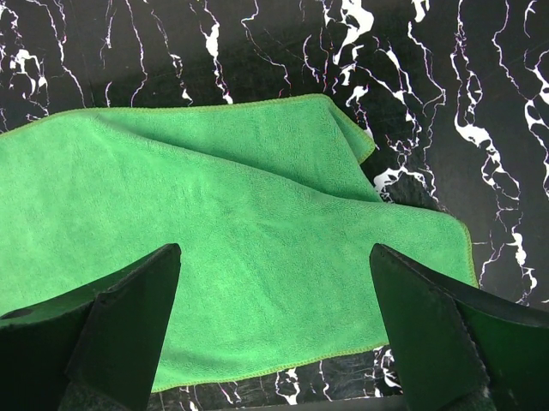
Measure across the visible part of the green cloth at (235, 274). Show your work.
True span: about 26.5 cm
Edge pixels: (225, 106), (242, 377)
Span in pixels = sqrt((242 - 225)^2 + (377 - 106)^2) = 272 px
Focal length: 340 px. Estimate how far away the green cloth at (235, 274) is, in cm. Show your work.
Depth = focal length * true span / span in pixels = 340 * 26.5 / 272 = 33.1 cm
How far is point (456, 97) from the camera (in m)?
0.279
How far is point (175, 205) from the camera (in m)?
0.323
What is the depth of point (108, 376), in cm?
8.8
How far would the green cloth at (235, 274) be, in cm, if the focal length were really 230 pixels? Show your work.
Depth = focal length * true span / span in pixels = 230 * 26.5 / 272 = 22.4 cm
